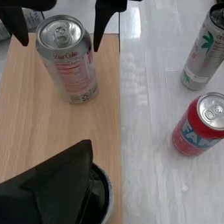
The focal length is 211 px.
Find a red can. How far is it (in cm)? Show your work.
Location: (204, 125)
Edges: (189, 103), (217, 143)
Apparent span = sqrt((217 - 189)^2 + (143 - 103)^2) = 49 px
Actual span ≈ 6.3 cm
Distance from the camera = focal length * actual span / apparent span = 211 * 6.3 / 49 = 27.1 cm
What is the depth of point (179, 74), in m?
0.440
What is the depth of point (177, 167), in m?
0.358
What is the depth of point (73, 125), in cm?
32.3
